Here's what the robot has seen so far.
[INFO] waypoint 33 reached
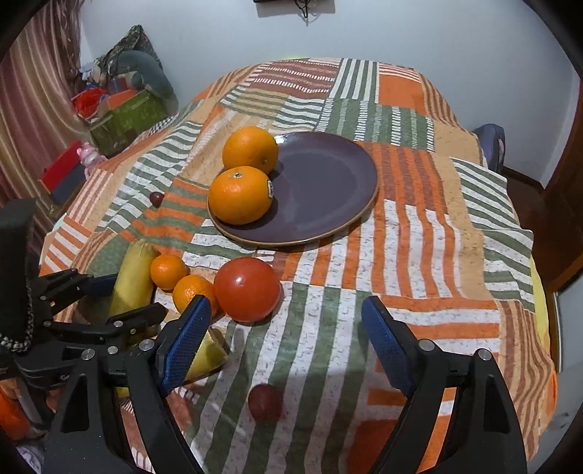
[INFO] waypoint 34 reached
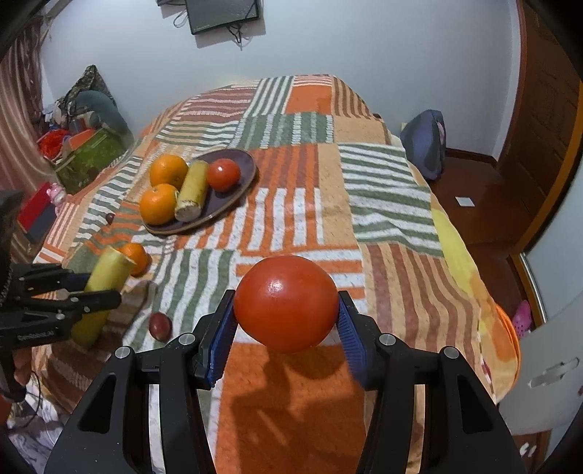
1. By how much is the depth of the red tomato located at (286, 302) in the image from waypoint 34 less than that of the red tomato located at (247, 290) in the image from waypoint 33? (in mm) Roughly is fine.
50
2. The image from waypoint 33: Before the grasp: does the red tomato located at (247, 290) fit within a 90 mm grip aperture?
Yes.
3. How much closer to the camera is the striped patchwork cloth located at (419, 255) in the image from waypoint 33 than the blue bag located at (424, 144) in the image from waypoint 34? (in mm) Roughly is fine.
871
